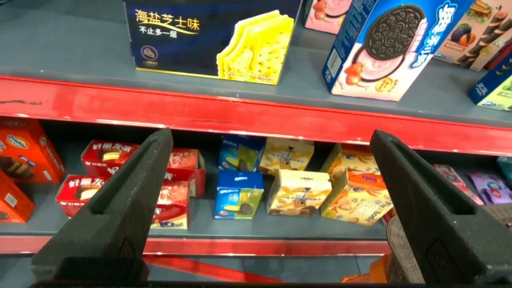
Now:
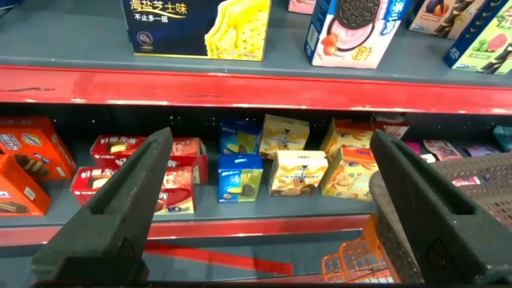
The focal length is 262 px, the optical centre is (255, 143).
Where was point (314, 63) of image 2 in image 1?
[334, 92]
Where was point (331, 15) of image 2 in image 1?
[359, 44]
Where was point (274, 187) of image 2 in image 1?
[273, 206]
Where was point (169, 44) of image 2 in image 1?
[176, 61]
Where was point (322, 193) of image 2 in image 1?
[322, 214]
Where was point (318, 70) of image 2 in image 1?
[337, 100]
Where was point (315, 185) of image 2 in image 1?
[316, 207]
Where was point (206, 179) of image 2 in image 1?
[203, 193]
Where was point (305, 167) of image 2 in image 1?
[307, 189]
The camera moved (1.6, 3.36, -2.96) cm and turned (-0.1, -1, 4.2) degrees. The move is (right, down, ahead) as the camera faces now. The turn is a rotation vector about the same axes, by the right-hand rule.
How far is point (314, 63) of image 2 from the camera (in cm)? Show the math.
In image 1: (334, 92)
Lens distortion: small
Corrected for the turn = (334, 92) rotated by (0.1, 1, -4.2) degrees = (335, 85)
Disparity in y = 85 - 63 = 22 px
Pixels from centre = 85 - 143 = -58 px
Depth = (focal length * move down - pixels from centre * move ahead) / disparity = (262 * 3.36 - (-58) * (-2.96)) / 22 = (880.32 - 171.68) / 22 = 708.64 / 22 = 32.2 cm
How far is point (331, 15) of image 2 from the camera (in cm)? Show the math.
In image 1: (359, 44)
Lens distortion: small
Corrected for the turn = (359, 44) rotated by (0.1, 1, -4.2) degrees = (357, 35)
Disparity in x = 357 - 331 = 26 px
Pixels from centre = 357 - 255 = 102 px
Depth = (focal length * move right - pixels from centre * move ahead) / disparity = (262 * 1.6 - 102 * (-2.96)) / 26 = (419.2 - (-301.92)) / 26 = 721.12 / 26 = 27.7 cm
